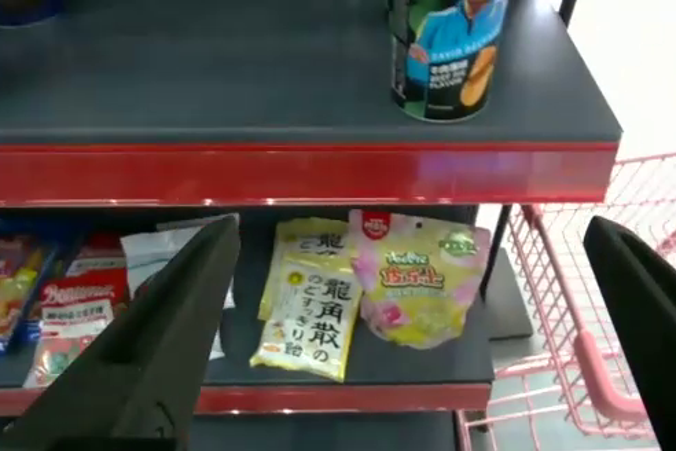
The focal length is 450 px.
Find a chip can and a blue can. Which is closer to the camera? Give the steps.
Chip can: pixel (445, 32), depth ~ 23.6 cm
Blue can: pixel (6, 19), depth ~ 37.6 cm
Depths: 23.6 < 37.6
Answer: chip can
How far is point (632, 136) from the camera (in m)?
1.78
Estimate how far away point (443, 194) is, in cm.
29.1
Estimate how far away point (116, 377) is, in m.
0.07
